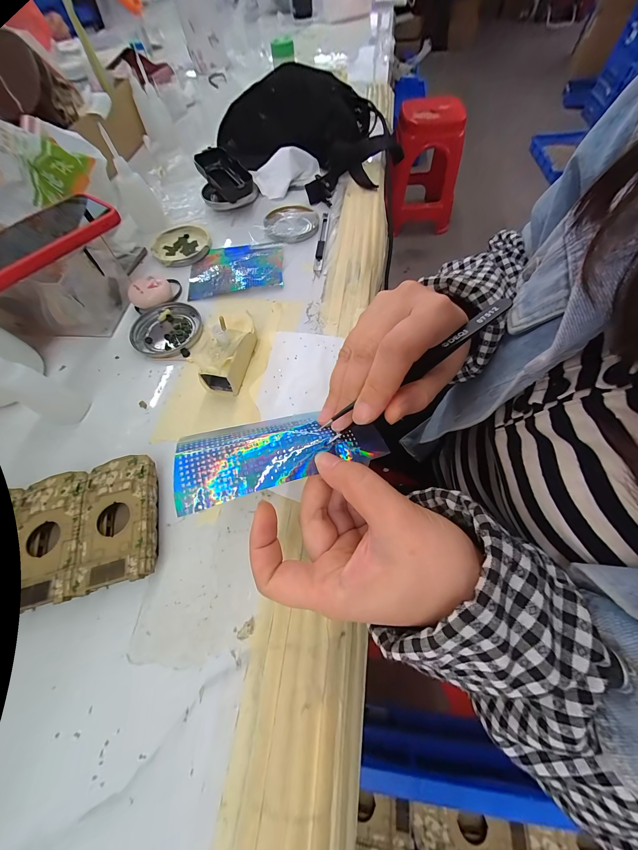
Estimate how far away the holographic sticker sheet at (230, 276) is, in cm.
37.0
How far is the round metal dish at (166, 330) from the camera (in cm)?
32.5
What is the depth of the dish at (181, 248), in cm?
40.0
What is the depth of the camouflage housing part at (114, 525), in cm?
22.2
